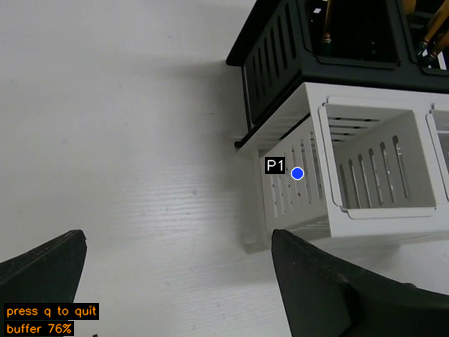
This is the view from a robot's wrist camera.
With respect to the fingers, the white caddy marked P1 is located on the right.
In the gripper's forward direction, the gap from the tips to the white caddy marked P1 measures 91 mm.
